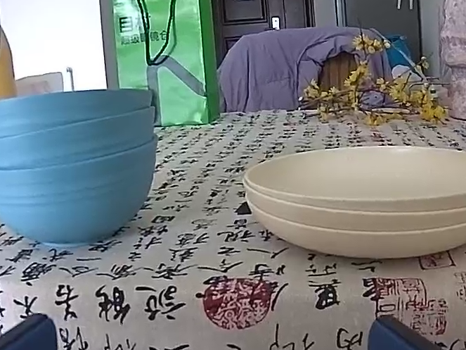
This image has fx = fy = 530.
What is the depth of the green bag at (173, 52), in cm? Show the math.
Physical size ≈ 18.1 cm
Opposite edges: (117, 57), (214, 49)
Size in the image = √((214 − 117)² + (57 − 49)²) = 97 px
Distance from the camera = focal length × physical size ÷ size in the image = 530 × 18.1 ÷ 97 = 98.9 cm
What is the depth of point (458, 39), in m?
0.77
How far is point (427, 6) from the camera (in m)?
2.79
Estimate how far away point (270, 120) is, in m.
0.92
